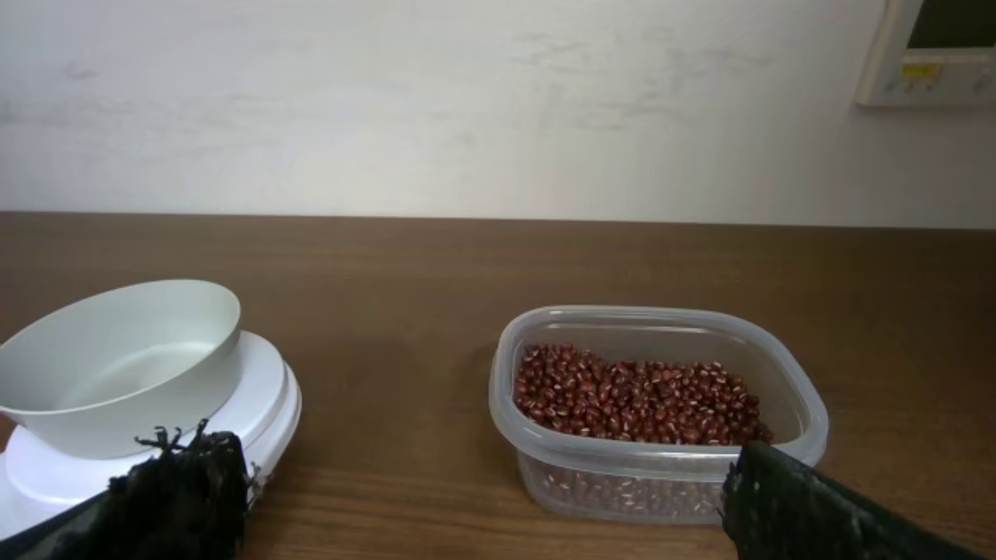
how far do I still have to push forward to be even with the scale at (50, 479)
(in mm) Leave out the unit.
116

Across and up/down, how far is the scale at (50, 479) from where the TCP is pointing? (in mm) Leave out the unit. Count right and down as positive.
(-226, 128)

